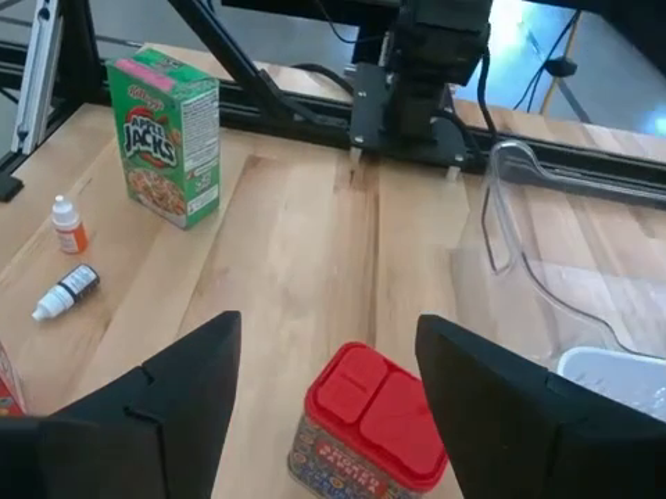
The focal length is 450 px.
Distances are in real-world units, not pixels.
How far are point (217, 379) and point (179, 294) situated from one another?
25.8 cm

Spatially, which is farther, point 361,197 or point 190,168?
point 361,197

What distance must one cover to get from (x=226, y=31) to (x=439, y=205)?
270mm

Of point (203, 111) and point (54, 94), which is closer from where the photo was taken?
point (203, 111)

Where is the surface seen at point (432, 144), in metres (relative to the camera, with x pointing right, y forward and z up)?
(0.105, 0.492, 0.112)

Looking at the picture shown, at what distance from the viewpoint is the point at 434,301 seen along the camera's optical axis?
0.366m

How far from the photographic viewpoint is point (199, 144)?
0.324 metres

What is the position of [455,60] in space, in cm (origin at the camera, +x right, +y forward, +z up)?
(11.3, 42.6, 17.5)

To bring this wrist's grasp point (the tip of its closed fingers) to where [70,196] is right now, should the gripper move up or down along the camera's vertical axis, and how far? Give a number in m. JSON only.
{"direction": "up", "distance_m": 0.066}

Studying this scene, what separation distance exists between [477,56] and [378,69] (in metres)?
0.204

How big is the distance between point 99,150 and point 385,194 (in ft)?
0.938

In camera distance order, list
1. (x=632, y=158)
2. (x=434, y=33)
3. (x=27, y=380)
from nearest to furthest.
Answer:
(x=27, y=380)
(x=434, y=33)
(x=632, y=158)

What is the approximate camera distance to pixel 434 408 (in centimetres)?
9.6

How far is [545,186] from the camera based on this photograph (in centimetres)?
51.6

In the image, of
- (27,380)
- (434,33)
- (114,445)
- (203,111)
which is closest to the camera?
(114,445)

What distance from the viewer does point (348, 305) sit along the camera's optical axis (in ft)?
1.135

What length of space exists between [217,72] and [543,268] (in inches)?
16.96

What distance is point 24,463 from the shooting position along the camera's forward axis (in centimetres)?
3.3

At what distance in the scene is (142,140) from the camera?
0.333 m

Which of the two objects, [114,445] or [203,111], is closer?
[114,445]

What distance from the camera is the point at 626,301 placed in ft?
1.337

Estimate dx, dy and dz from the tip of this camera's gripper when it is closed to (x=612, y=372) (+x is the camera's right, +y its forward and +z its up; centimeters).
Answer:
(14.7, 14.0, -4.6)

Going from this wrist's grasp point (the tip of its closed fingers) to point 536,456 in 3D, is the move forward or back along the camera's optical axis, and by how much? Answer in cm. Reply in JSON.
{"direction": "back", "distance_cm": 4.5}

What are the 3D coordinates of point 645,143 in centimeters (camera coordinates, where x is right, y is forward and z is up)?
(41.8, 63.5, 14.2)

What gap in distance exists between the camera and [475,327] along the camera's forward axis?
13.93 inches

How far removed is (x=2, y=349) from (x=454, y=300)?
0.309 metres

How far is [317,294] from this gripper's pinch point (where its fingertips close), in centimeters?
23.9
